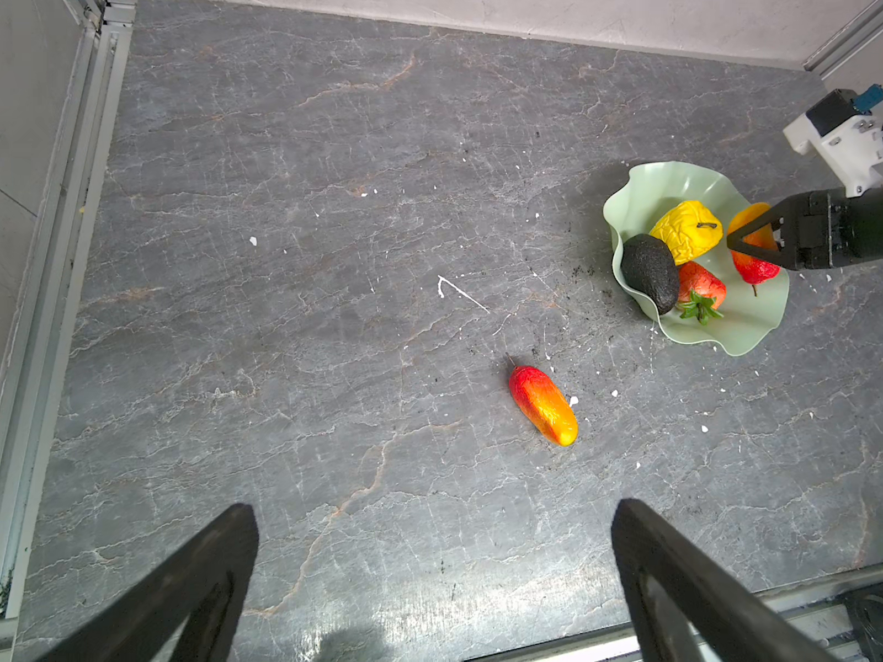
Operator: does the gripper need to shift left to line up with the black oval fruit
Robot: No.
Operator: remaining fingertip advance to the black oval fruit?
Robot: Around 33.5 cm forward.
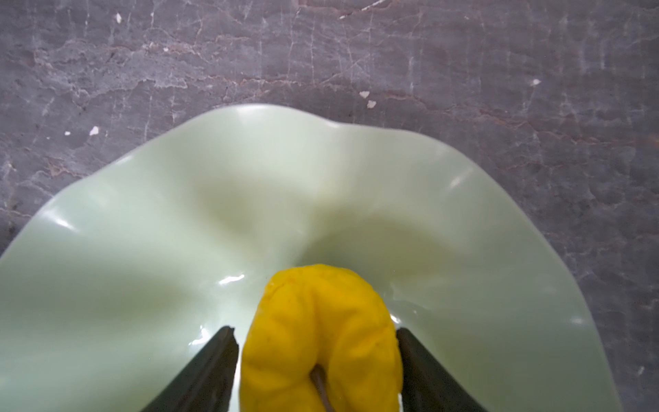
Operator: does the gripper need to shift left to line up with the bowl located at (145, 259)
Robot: Yes.
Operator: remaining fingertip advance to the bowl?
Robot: Around 1.8 cm forward.
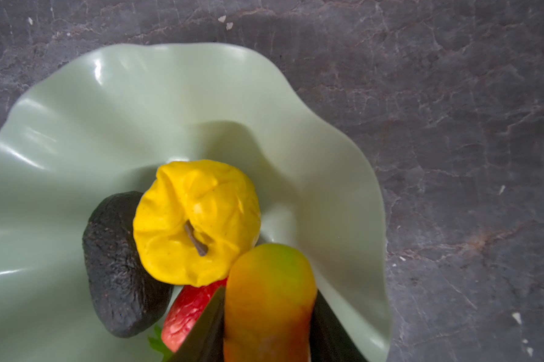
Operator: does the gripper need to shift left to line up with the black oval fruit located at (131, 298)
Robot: Yes.
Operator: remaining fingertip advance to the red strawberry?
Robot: Around 1.7 cm forward.
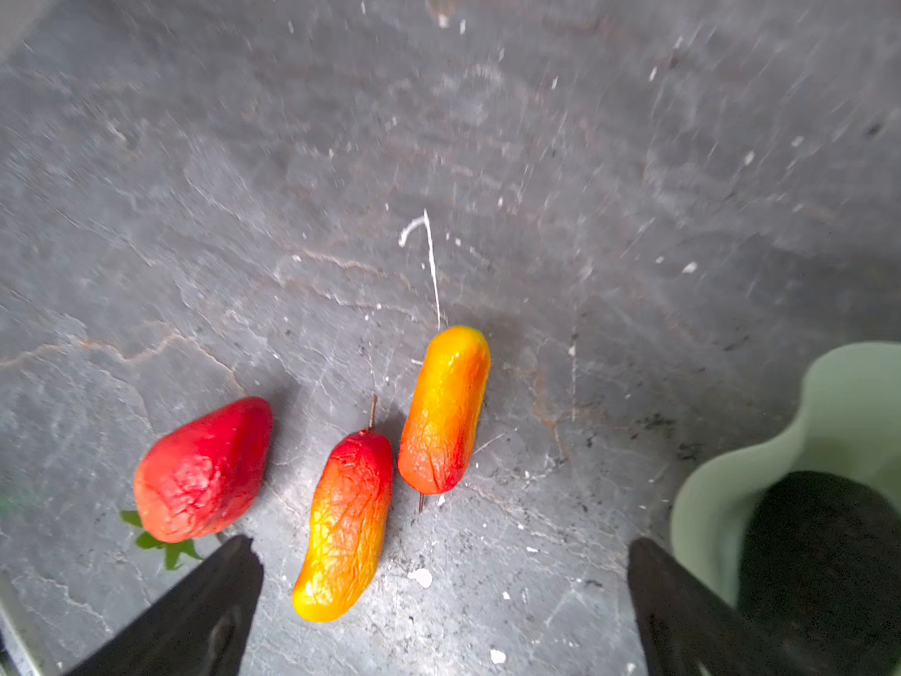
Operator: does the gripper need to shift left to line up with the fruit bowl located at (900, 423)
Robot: No.
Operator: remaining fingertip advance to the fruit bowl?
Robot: Around 5.8 cm forward.
